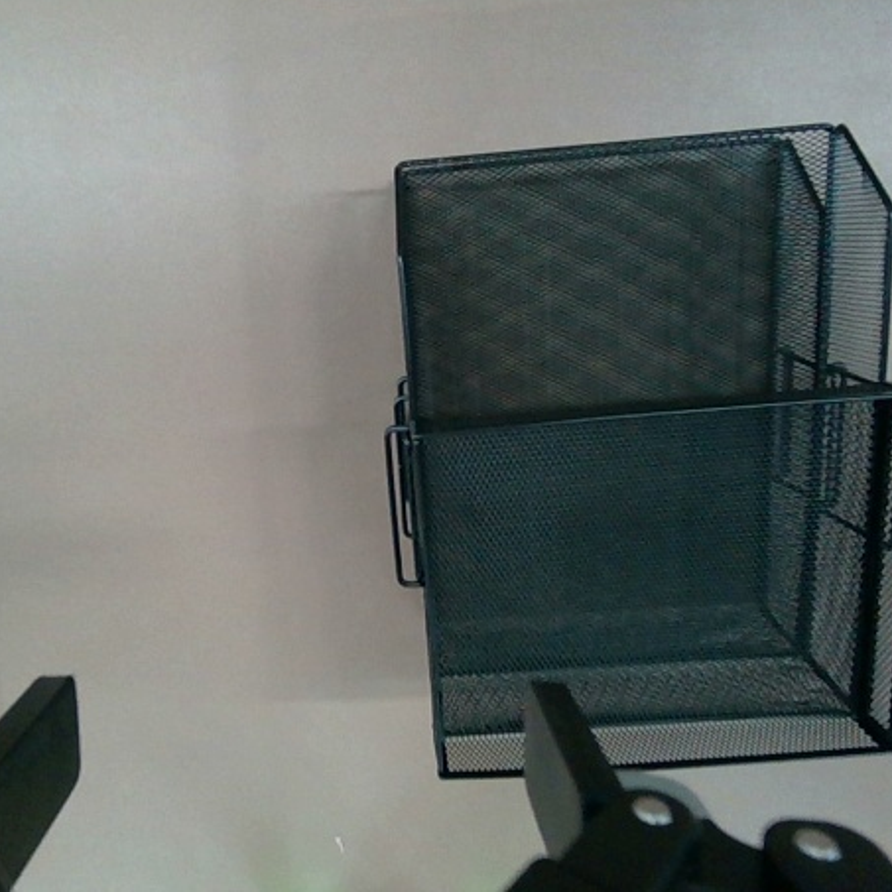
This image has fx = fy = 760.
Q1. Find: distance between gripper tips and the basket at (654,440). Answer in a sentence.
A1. The basket at (654,440) is located 0.419 metres from the end effector's fingertips.

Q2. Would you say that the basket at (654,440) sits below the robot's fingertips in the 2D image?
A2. No.

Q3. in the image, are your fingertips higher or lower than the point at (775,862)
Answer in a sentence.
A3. In the image, the fingertips appear higher than the point at (775,862).

